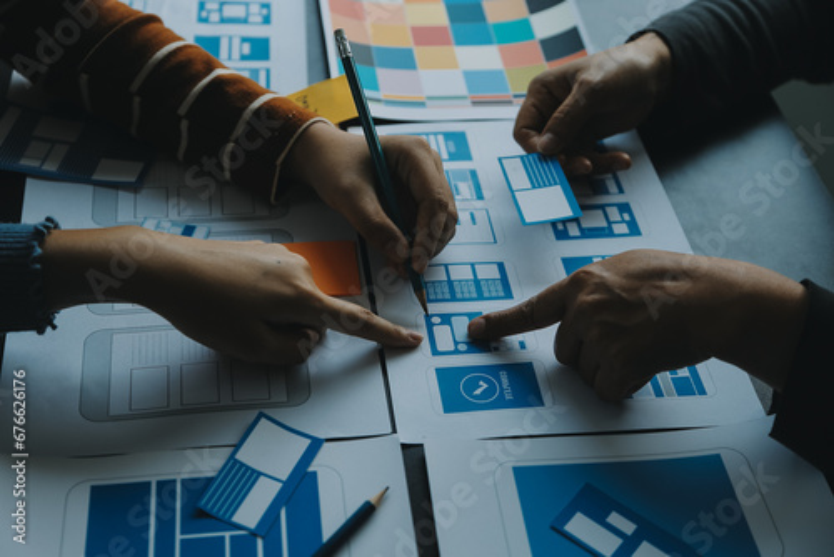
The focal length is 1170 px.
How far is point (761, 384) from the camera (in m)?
0.668
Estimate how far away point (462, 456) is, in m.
0.618
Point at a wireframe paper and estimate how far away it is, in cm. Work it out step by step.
Pixel: (261, 476)
Edges: (224, 521), (297, 431)
Span in pixels = √((297 − 224)² + (521 − 431)²) = 116 px
Actual span ≈ 6.0 cm
Distance from the camera = focal length × actual span / span in pixels = 1170 × 6.0 / 116 = 60.5 cm
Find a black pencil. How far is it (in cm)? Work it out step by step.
Pixel: (377, 159)
Edges: (337, 29), (427, 312)
Span in pixels = √((427 − 337)² + (312 − 29)²) = 297 px
Actual span ≈ 17.7 cm
Distance from the camera = focal length × actual span / span in pixels = 1170 × 17.7 / 297 = 69.7 cm
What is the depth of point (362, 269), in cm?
70.4
